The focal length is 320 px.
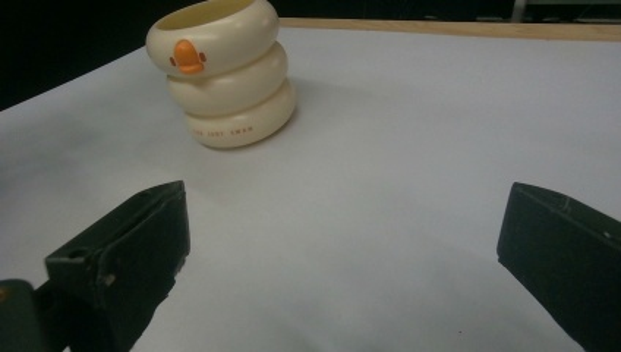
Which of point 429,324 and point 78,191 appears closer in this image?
point 429,324

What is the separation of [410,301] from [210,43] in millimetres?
194

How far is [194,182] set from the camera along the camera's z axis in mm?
250

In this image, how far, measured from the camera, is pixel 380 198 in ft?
0.665

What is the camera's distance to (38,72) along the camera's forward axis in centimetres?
52.8

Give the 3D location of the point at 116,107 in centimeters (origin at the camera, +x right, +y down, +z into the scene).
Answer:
(-23.9, -8.4, 39.0)

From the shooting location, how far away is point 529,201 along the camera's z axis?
0.074 metres

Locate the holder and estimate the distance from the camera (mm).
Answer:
(227,81), 229 mm

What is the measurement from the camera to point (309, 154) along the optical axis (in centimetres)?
24.9

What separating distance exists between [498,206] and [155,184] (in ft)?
0.803

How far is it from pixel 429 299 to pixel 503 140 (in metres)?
0.135

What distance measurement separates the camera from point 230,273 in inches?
7.16

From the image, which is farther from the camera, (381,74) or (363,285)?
(381,74)

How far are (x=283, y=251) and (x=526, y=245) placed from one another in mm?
132

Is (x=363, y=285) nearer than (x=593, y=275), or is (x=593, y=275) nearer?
(x=593, y=275)

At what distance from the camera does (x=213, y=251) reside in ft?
0.642

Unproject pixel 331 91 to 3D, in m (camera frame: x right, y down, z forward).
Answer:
(0.022, -0.084, 0.319)

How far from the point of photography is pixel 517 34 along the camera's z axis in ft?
1.238
